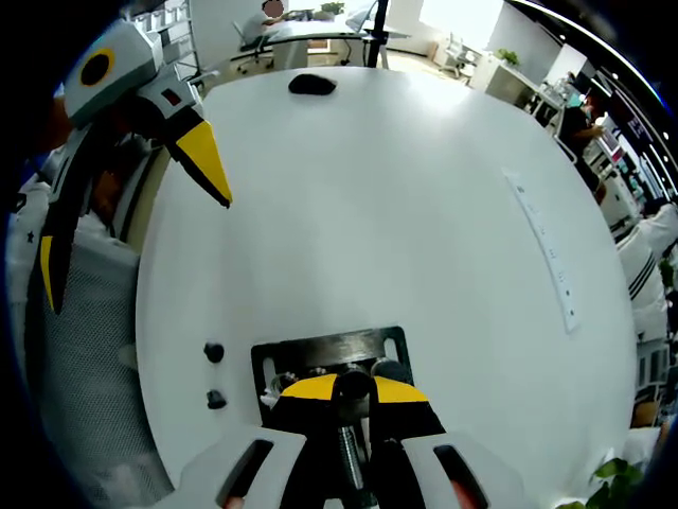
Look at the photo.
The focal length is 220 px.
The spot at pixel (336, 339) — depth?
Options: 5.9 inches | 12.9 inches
5.9 inches
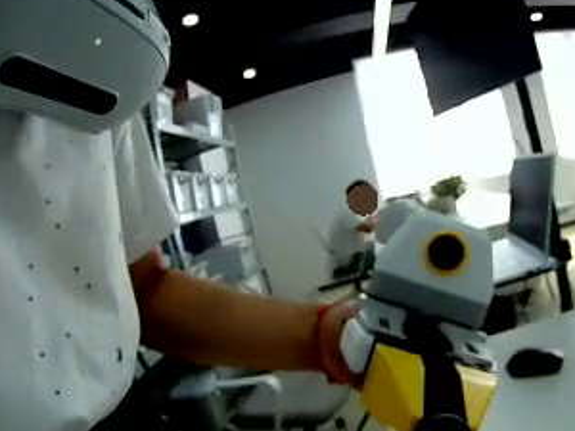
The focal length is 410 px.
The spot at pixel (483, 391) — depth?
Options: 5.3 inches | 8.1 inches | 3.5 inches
5.3 inches
